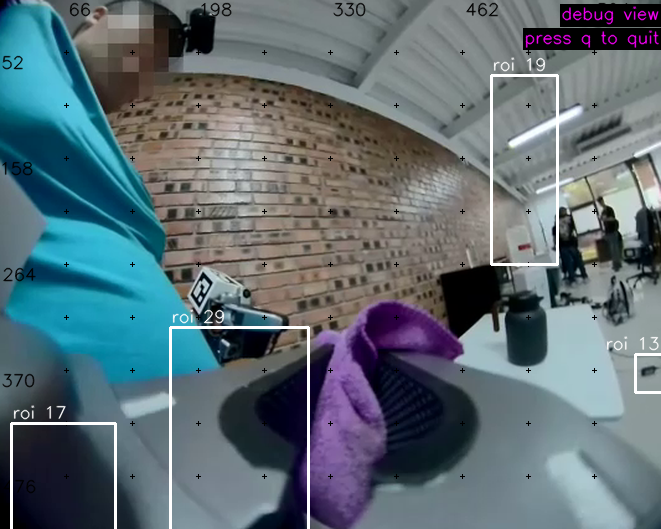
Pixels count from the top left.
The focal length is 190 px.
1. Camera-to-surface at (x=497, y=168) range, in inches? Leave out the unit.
109.5
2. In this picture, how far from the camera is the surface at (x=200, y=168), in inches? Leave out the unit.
27.7
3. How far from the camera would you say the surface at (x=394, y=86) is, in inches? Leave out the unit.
54.1
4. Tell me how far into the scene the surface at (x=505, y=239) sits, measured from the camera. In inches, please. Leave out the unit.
83.9
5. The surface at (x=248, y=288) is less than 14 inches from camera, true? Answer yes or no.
no
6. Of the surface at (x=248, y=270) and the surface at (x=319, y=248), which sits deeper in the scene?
surface at (x=319, y=248)
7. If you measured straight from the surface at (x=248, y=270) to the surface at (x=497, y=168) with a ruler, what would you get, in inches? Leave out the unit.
190.4
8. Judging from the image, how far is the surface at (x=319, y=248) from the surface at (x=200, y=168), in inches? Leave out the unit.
26.2
